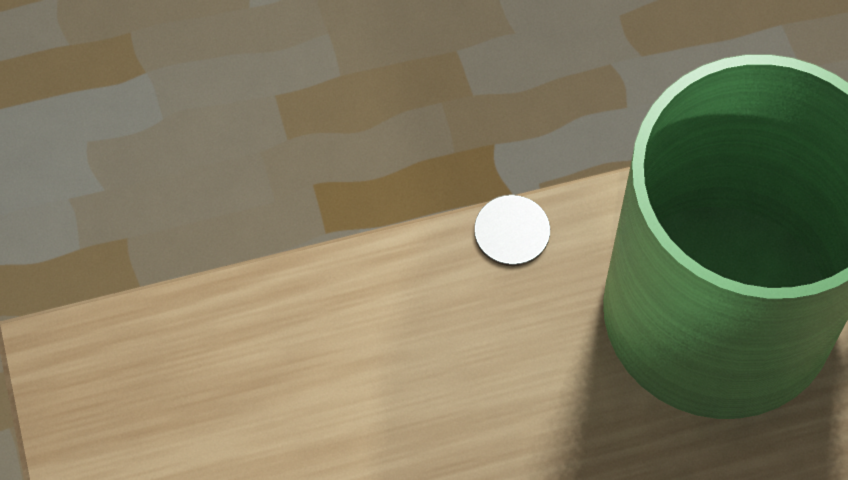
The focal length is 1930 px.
estimated 3D distance, the surface at (687, 266) to the coin at (512, 230): 4.6 in
estimated 3D distance, the surface at (555, 74) to the surface at (825, 75): 44.3 in
estimated 3D distance, the surface at (644, 305) to the surface at (653, 79): 44.0 in
estimated 3D distance, the surface at (825, 64) to the surface at (715, 346): 45.6 in
the surface at (555, 74) depth (from camera): 65.1 in
estimated depth of the surface at (644, 305): 21.8 in
